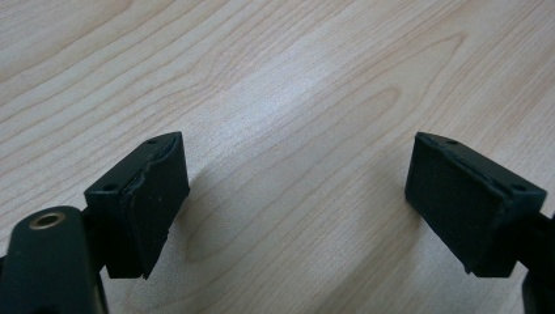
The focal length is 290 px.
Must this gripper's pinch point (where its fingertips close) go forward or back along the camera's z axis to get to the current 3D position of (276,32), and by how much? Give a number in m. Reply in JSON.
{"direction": "forward", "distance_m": 0.024}

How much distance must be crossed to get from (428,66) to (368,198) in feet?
0.233

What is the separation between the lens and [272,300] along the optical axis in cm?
9.0

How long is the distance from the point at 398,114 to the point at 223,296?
0.314 ft

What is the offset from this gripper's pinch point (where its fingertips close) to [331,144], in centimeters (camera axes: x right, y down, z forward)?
(1.1, -0.7, 0.0)

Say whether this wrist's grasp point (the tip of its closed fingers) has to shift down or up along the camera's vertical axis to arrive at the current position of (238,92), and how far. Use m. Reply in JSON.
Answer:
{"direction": "up", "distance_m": 0.030}

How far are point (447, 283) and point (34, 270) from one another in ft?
0.356

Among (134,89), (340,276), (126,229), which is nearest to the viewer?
(126,229)

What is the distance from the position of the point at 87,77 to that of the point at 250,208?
0.309 feet

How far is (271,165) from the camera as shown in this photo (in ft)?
0.354

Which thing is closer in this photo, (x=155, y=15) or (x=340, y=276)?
(x=340, y=276)

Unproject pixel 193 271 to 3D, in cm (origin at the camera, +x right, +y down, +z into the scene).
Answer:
(-2.8, 3.8, 9.3)

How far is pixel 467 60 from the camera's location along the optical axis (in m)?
0.129

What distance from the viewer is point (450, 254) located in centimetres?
9.5

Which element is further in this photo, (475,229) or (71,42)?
(71,42)

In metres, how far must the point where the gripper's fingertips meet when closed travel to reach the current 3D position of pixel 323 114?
0.022

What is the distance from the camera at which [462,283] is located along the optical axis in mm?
91

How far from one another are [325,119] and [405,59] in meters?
0.050

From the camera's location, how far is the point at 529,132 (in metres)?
0.114

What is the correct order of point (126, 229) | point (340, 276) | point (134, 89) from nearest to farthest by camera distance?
point (126, 229)
point (340, 276)
point (134, 89)

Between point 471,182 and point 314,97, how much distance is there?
0.070m

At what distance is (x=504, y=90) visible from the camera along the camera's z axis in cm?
12.3

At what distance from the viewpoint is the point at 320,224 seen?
9.9 centimetres

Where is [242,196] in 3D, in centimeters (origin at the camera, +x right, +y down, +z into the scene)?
(-1.3, 1.4, 10.3)

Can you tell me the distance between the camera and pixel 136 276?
0.220ft

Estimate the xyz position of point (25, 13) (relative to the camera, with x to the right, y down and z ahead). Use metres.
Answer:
(-0.124, -0.071, 0.139)

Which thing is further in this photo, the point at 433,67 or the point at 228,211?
the point at 433,67
